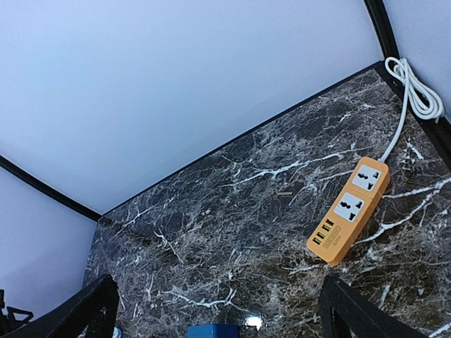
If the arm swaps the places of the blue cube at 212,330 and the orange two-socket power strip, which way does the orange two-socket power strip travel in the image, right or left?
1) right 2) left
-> 2)
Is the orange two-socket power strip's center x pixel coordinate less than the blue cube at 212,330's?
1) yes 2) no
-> 2)
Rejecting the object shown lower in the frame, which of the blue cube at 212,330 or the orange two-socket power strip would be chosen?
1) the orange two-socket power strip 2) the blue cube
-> 1)
